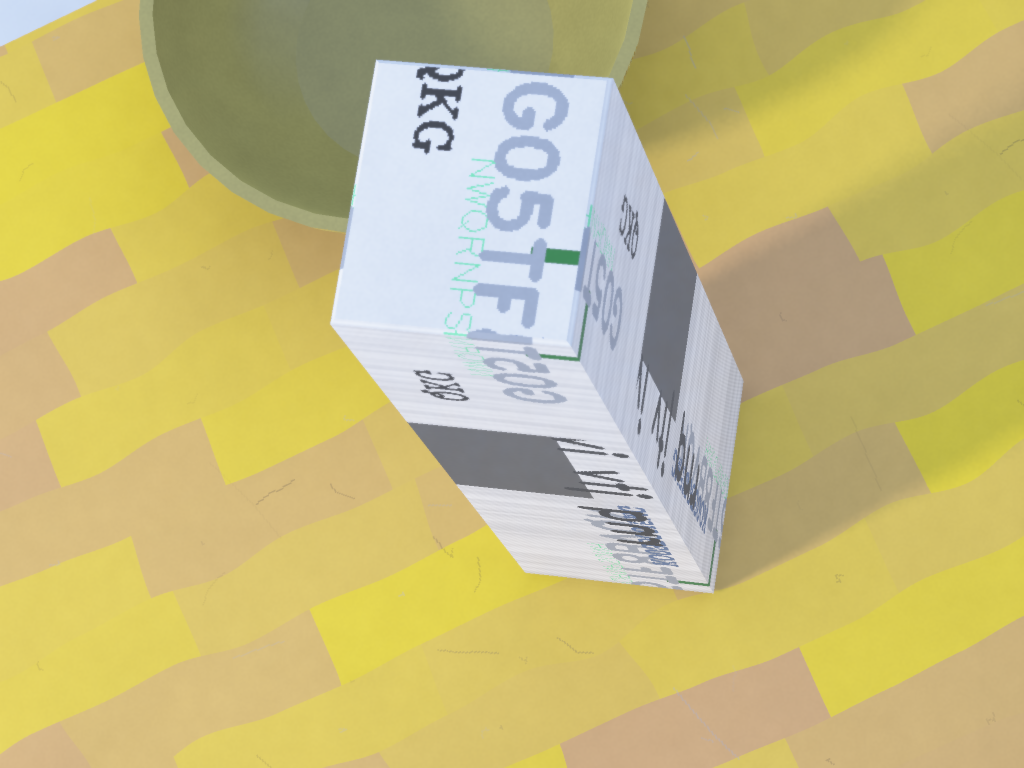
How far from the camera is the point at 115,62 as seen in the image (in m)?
0.770

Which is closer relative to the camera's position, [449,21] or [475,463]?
[475,463]

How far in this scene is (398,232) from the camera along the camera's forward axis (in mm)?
557

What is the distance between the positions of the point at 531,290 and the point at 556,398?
1.33 inches

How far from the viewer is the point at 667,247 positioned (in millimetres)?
620

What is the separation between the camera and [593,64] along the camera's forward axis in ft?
2.403

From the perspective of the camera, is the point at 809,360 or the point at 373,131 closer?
the point at 373,131

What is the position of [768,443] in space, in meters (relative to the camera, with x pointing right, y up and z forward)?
(0.053, -0.012, 0.717)

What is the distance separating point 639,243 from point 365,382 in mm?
155

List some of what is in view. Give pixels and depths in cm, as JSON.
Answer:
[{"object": "box", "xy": [541, 320], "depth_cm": 54.8}]

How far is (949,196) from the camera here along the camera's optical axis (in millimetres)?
725

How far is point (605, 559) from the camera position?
69.3cm

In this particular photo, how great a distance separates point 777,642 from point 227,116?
0.534 feet

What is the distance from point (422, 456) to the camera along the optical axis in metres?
0.730

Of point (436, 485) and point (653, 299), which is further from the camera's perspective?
point (436, 485)

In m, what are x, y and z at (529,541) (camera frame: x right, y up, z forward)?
(0.003, -0.031, 0.688)

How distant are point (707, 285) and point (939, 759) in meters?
0.112

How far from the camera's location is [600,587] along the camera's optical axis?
0.715 m
